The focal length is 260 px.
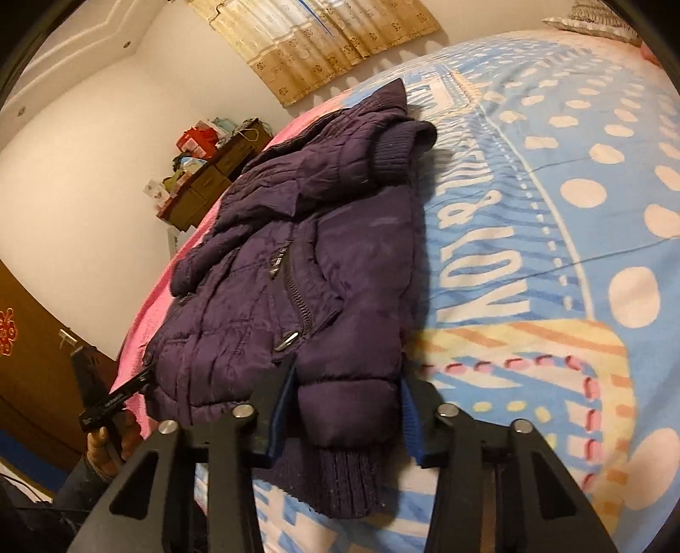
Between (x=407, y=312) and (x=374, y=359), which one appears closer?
(x=374, y=359)

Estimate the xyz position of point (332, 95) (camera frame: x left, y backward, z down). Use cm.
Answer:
(8.0, -171.0, -159.6)

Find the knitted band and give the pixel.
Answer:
(349, 472)

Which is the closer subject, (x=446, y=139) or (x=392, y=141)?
(x=392, y=141)

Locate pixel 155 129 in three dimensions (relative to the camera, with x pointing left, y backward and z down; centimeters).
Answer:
(170.8, -159.5, -148.0)

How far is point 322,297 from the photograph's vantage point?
14.8 centimetres

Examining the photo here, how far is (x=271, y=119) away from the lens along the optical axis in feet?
6.485

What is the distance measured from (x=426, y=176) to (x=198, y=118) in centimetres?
288.7

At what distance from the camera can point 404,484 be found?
0.285ft

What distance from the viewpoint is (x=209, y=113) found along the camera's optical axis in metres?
1.937

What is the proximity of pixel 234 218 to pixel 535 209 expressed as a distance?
29.7 centimetres

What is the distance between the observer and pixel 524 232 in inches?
4.84

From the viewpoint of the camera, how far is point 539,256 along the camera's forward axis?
110mm

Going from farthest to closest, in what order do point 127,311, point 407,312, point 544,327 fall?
1. point 127,311
2. point 407,312
3. point 544,327

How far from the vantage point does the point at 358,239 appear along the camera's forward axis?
0.161m

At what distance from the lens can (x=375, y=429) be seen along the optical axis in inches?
3.61

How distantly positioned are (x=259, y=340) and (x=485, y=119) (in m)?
0.299

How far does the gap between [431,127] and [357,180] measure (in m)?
0.084
